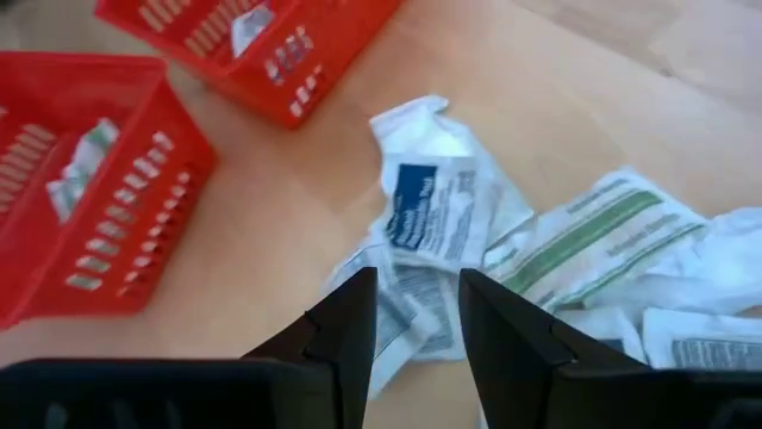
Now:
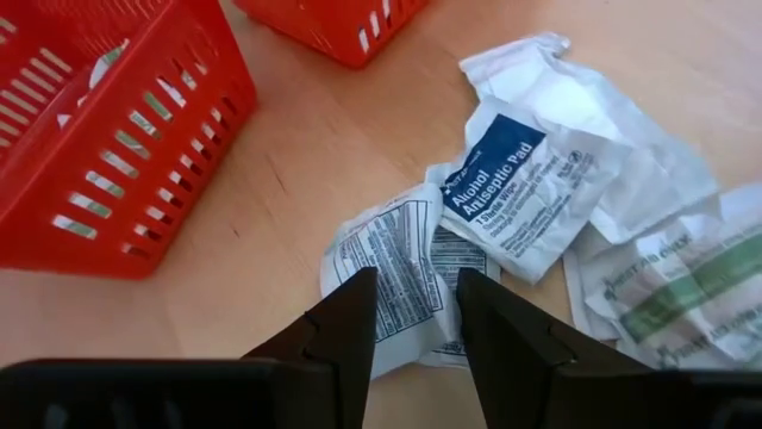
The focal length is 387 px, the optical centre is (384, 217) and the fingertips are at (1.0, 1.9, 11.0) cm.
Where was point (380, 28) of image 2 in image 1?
[308, 96]
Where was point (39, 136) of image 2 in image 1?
[30, 198]
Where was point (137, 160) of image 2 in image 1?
[125, 224]
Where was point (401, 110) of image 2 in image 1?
[330, 160]
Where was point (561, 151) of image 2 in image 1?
[452, 174]
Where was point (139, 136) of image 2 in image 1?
[126, 207]
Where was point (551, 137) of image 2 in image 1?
[442, 167]
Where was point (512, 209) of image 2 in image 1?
[440, 229]
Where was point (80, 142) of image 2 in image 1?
[82, 222]
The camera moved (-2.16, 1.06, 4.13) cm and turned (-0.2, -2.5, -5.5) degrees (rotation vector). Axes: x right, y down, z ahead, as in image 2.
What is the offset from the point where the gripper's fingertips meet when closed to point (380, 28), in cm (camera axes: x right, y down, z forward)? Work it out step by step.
In image 1: (308, 96)
Lens distortion: small
Corrected for the turn = (308, 96) rotated by (0.2, 2.5, 5.5) degrees = (337, 89)
Shift in y = 89 - 28 = 61 px
Pixels from centre = 89 - 217 = -128 px
Depth = (focal length * move down - pixels from centre * move ahead) / shift = (387 * 1.06 - (-128) * 4.13) / 61 = (410.22 - (-528.64)) / 61 = 938.86 / 61 = 15.4 cm
Right of the camera = (x - centre x) * depth / focal length = (380 - 384) * 15.4 / 387 = -0.2 cm
Down from the camera = (y - centre y) * depth / focal length = (28 - 217) * 15.4 / 387 = -7.5 cm
From the fingertips = (right, down, depth) - fingertips = (-0.2, -7.5, 15.4) - (1.0, 1.9, 11.0) = (-1.2, -9.4, 4.4) cm
Between the fingers? no
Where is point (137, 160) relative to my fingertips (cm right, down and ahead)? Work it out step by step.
In image 1: (125, 224)
Lens distortion: small
Corrected for the turn = (125, 224) rotated by (0.2, 2.5, 5.5) degrees = (149, 199)
Shift in y = 199 - 160 = 39 px
Pixels from centre = 199 - 217 = -18 px
Depth = (focal length * move down - pixels from centre * move ahead) / shift = (387 * 1.06 - (-18) * 4.13) / 39 = (410.22 - (-74.34)) / 39 = 484.56 / 39 = 12.4 cm
Right of the camera = (x - centre x) * depth / focal length = (137 - 384) * 12.4 / 387 = -7.9 cm
Down from the camera = (y - centre y) * depth / focal length = (160 - 217) * 12.4 / 387 = -1.8 cm
From the fingertips = (right, down, depth) - fingertips = (-7.9, -1.8, 12.4) - (1.0, 1.9, 11.0) = (-8.9, -3.7, 1.4) cm
Between the fingers? no
